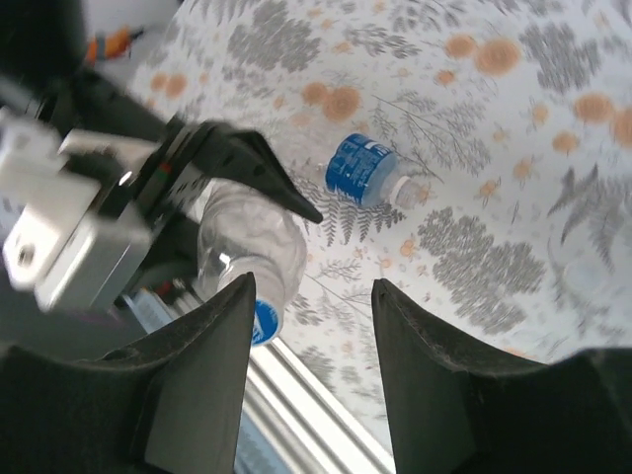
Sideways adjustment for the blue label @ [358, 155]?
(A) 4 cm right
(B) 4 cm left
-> (A)
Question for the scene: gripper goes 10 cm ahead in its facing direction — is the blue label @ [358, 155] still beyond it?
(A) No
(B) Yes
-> (B)
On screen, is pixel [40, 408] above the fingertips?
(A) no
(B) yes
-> (A)
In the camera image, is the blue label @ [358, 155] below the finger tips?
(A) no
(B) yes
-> (A)
